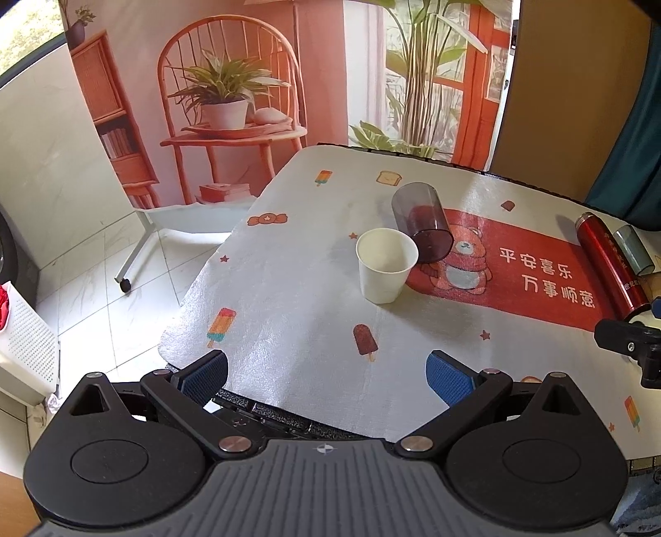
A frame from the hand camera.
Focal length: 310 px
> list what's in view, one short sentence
A white paper cup, a dark translucent tumbler, a red cylinder and a grey-green one lie or stand on a patterned table cover, with a white basket on the tiled floor and a printed backdrop of a chair and plants behind.
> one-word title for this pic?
Tabletop
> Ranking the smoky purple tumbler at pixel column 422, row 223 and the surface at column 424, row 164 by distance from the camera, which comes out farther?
the surface at column 424, row 164
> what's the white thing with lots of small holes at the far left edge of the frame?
a white perforated basket
